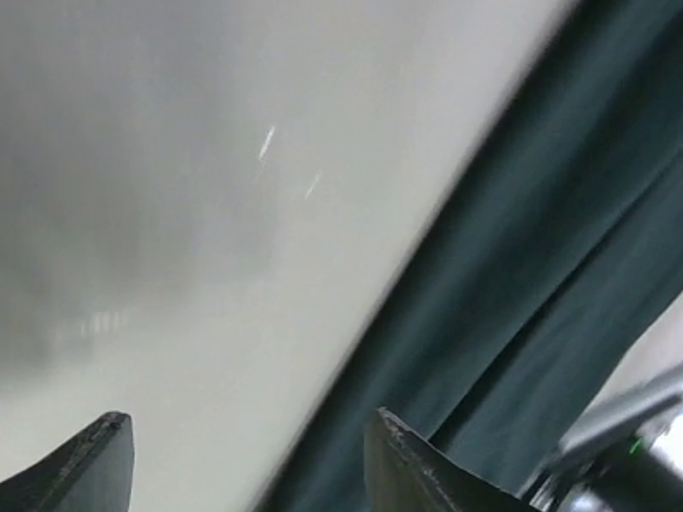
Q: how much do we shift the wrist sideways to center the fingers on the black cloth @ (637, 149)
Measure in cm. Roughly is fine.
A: right: 12
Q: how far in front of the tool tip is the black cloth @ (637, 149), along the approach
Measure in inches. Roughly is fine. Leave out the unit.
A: 4
